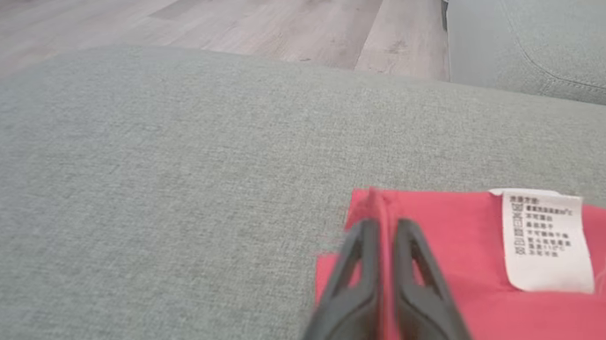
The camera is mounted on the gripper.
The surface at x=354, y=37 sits 1514 mm from the camera.
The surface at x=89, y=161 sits 231 mm from the camera.
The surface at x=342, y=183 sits 207 mm from the camera.
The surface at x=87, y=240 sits 183 mm from the camera.
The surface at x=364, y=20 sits 1691 mm from the camera.
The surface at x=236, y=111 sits 274 mm from the camera.
